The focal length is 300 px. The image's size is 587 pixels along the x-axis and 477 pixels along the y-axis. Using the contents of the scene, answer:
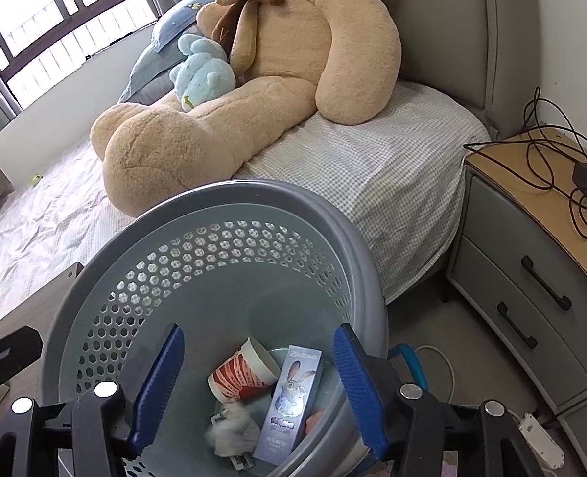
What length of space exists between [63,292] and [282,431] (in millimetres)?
299

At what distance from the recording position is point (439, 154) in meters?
0.463

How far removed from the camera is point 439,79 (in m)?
0.572

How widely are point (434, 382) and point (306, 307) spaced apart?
0.549 meters

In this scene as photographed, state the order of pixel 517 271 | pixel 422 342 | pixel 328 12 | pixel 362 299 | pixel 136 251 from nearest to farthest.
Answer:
pixel 362 299 < pixel 136 251 < pixel 517 271 < pixel 328 12 < pixel 422 342

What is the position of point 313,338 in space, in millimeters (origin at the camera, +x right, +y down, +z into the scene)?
(25, 117, 342)

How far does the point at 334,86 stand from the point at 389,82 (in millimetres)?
112

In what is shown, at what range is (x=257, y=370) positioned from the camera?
33.5 centimetres

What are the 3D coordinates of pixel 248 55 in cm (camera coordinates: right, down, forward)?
(-9.2, -43.9, 61.6)

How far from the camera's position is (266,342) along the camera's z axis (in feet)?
1.237

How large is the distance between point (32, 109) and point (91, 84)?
0.393m

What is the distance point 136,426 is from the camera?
0.187 feet

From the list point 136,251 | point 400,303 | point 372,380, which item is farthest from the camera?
point 400,303

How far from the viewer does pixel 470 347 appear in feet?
2.164

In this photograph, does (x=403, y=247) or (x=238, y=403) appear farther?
(x=403, y=247)

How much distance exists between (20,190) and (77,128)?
0.491 metres

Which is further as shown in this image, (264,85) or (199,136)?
(264,85)

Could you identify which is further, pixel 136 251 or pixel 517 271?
pixel 517 271

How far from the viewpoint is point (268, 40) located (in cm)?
59.7

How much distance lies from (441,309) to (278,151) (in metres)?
0.603

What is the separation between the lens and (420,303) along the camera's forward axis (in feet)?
2.585

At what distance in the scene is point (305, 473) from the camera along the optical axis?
0.091 meters

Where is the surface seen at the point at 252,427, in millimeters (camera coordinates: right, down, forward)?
(-46, 237, 323)
